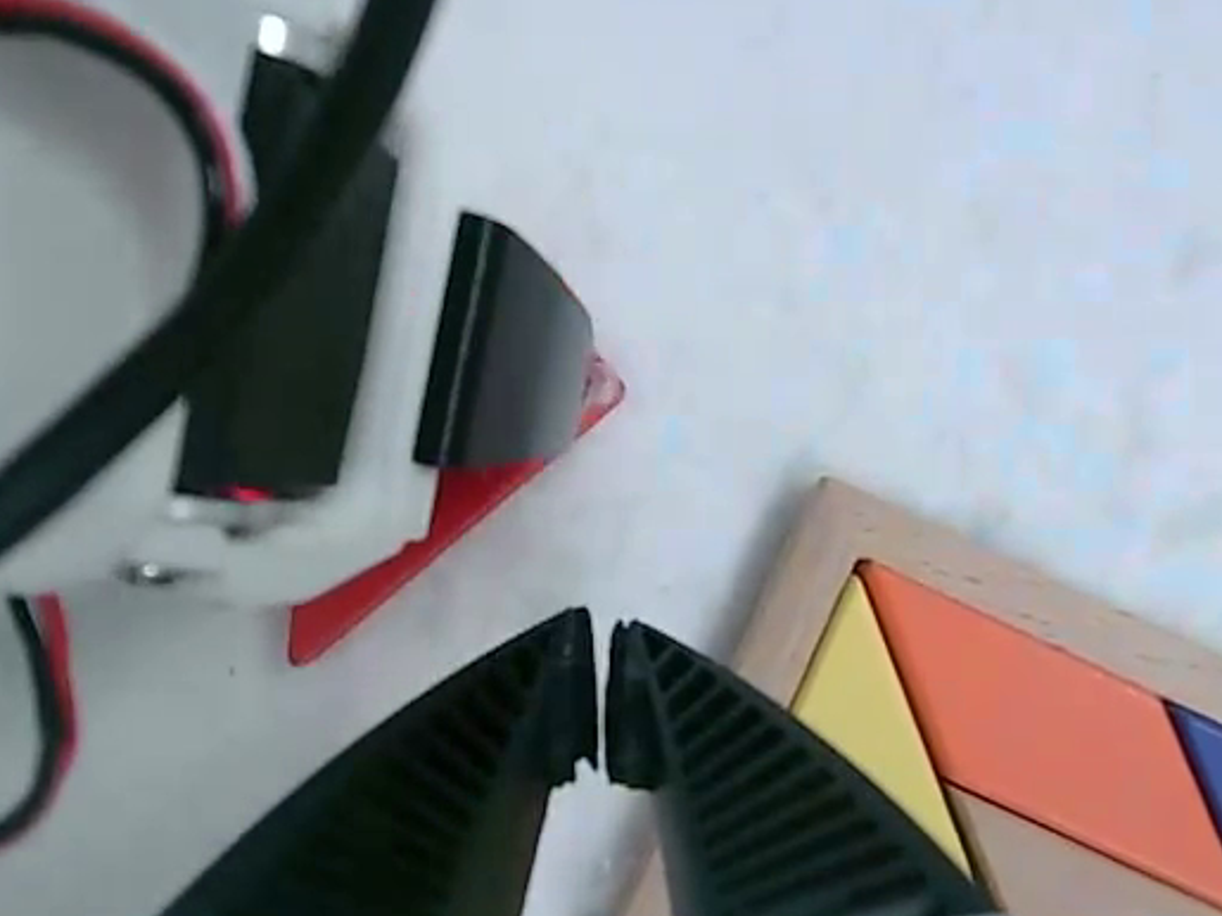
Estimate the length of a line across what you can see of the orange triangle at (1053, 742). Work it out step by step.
True size: about 2.6 cm
Opposite edges: (1020, 816), (1089, 665)
Size in the image = sqrt((1089 - 1020)^2 + (816 - 665)^2) = 166 px
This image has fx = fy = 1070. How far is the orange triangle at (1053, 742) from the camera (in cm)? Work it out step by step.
Distance = focal length * true size / size in the image = 1070 * 2.6 / 166 = 16.8 cm
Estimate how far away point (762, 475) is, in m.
0.180
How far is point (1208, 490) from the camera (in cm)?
18.1
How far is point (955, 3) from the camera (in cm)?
19.1
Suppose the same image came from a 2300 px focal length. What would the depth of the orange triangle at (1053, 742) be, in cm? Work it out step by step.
Distance = focal length * true size / size in the image = 2300 * 2.6 / 166 = 36.0 cm
